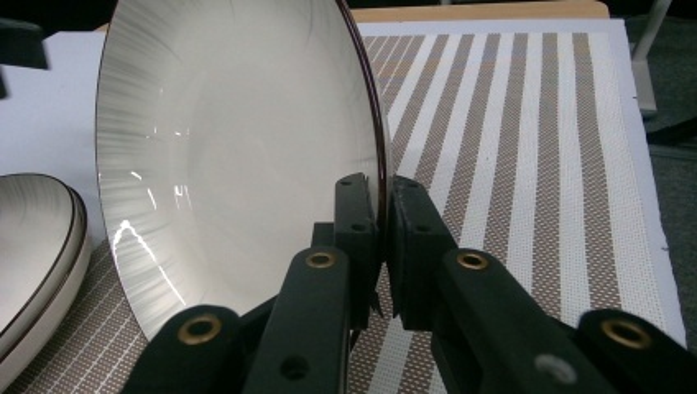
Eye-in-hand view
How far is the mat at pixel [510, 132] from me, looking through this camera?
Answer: 0.227 metres
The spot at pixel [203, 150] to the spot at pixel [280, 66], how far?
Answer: 0.067 metres
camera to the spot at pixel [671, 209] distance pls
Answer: 0.894 metres
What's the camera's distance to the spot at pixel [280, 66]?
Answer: 0.137 metres
